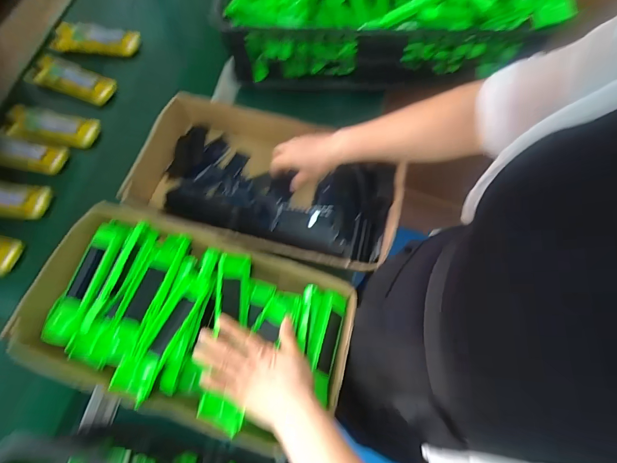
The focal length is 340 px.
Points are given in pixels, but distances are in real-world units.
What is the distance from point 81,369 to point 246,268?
0.248 metres

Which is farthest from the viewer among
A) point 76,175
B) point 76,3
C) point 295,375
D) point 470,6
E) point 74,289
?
point 76,3

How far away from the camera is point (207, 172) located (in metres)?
0.603

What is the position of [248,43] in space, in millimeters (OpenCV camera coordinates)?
(-110, -343, 614)

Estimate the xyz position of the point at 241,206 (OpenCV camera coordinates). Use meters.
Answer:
(-0.112, -0.041, 0.559)

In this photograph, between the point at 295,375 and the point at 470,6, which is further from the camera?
the point at 470,6

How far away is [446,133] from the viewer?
41.4 cm

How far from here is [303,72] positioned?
0.667 metres

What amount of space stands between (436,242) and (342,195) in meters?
0.233

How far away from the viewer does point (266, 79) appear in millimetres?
670

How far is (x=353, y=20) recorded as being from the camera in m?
0.651

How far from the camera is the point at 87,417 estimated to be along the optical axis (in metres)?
0.452

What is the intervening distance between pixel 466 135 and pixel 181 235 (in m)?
0.417

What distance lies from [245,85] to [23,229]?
1.515 feet

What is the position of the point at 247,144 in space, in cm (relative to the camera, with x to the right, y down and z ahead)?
(-11.2, -16.0, 61.5)

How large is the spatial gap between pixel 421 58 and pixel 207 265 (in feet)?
1.737

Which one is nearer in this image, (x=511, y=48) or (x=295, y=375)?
(x=295, y=375)

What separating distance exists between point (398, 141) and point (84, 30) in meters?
0.707

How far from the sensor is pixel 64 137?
61.9 centimetres

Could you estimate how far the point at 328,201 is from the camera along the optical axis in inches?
23.10

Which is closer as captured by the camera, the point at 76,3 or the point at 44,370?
the point at 44,370

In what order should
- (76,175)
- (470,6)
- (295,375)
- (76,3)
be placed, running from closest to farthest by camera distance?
1. (295,375)
2. (470,6)
3. (76,175)
4. (76,3)

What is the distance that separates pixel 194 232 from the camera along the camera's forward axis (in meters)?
0.504
